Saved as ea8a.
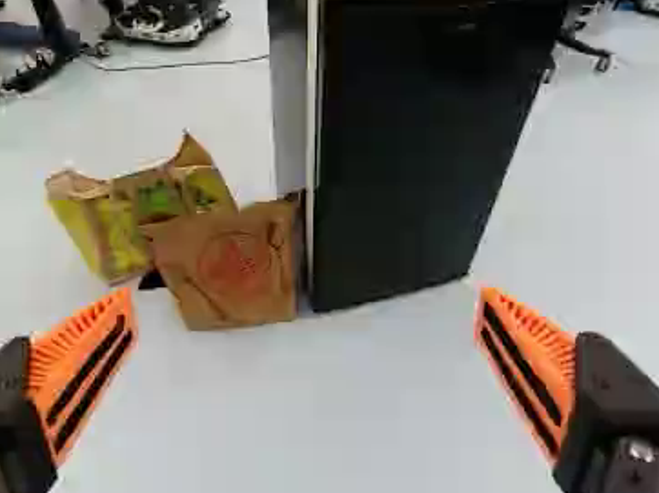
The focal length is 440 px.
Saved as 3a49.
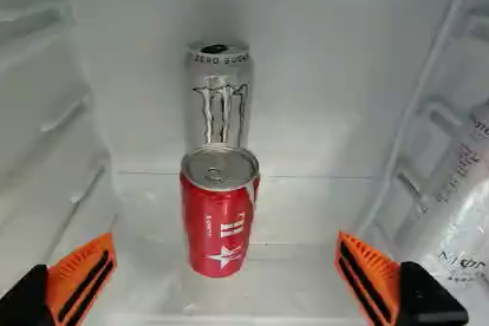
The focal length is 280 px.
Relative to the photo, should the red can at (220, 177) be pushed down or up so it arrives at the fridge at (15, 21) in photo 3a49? Up
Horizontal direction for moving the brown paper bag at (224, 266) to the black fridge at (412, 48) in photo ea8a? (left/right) Right
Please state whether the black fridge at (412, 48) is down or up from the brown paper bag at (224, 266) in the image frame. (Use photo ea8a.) Up
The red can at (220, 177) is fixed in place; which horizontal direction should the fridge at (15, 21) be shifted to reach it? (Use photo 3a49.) Right
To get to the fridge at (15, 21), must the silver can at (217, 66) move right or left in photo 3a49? Left
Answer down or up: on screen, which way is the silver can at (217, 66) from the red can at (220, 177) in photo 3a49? Up
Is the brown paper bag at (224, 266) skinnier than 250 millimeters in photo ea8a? No
